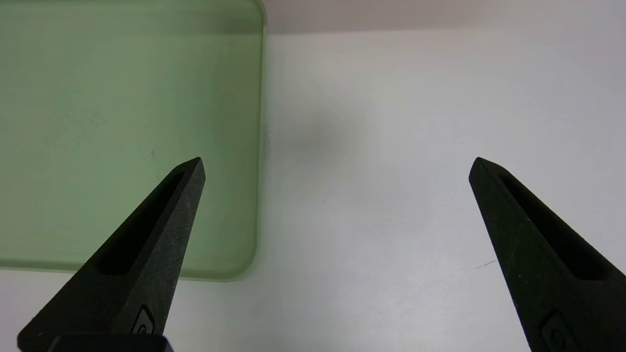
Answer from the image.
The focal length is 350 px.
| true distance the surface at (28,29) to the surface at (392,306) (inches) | 17 |
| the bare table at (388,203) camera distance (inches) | 12 |
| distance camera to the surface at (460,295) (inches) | 12 |
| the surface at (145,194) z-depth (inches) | 13 |
